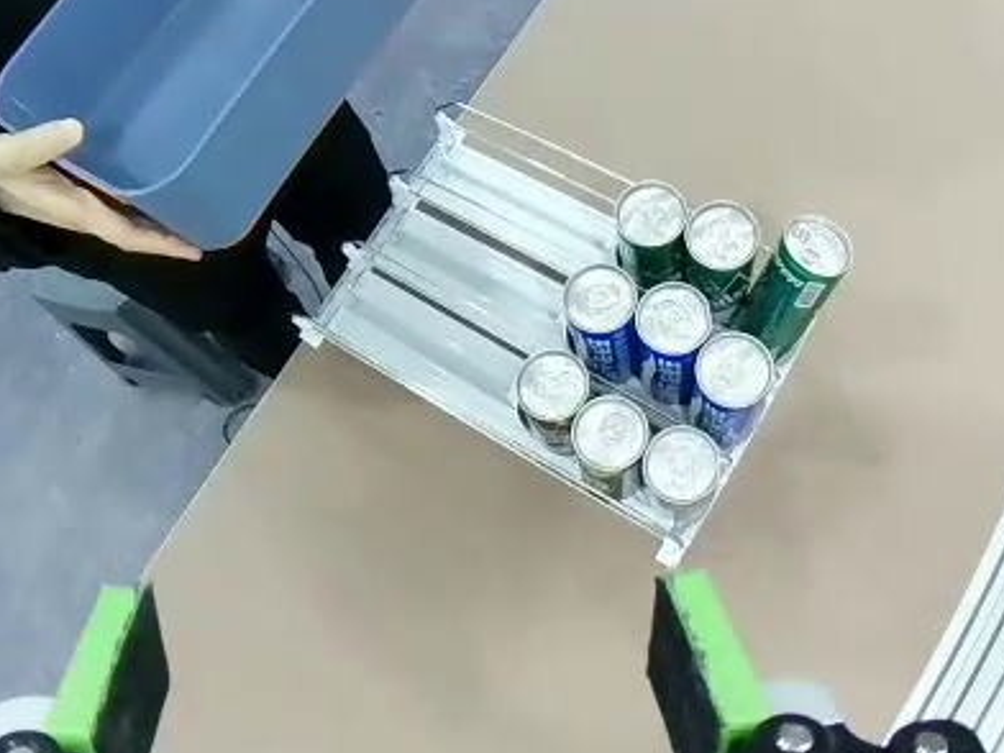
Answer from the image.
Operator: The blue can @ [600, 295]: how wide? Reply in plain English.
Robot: Best guess: 0.05 m.
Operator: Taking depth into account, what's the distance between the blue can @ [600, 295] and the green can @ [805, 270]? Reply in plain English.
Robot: Somewhere around 0.14 m.
